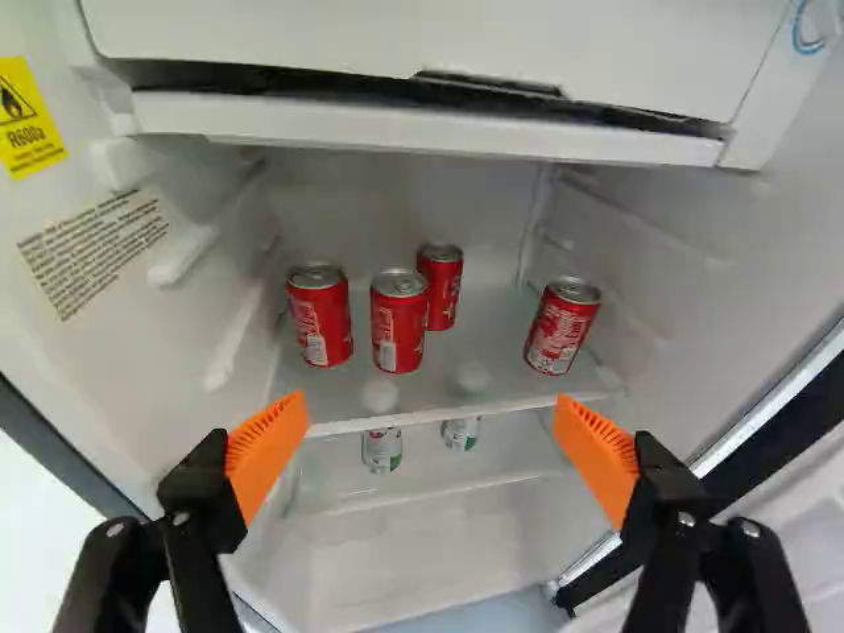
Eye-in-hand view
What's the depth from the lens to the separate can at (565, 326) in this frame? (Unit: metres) It's roughly 0.323 m from the lens.
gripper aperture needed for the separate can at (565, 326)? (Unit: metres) roughly 0.057 m
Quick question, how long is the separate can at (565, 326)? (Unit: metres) I'd say 0.112 m.
